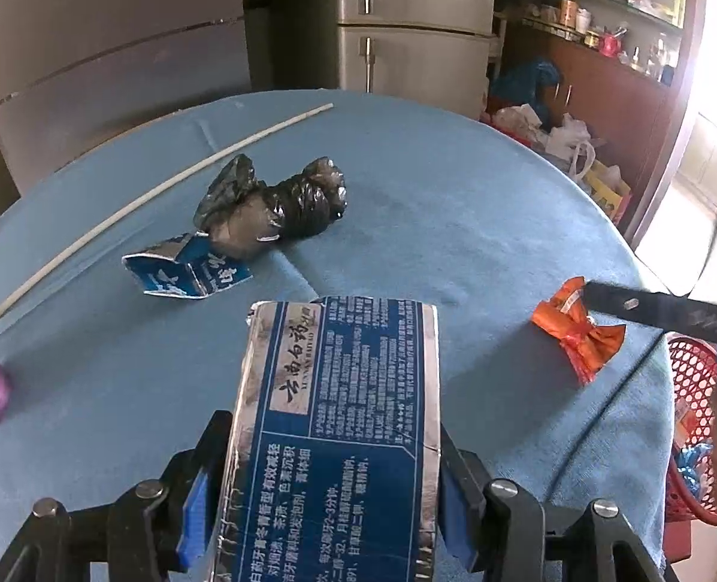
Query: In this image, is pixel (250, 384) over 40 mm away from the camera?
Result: yes
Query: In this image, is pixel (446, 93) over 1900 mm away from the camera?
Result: no
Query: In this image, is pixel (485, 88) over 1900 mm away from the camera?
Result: no
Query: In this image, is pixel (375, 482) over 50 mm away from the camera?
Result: yes
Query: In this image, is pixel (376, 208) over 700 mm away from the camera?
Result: no
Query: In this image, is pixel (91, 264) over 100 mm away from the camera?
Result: yes
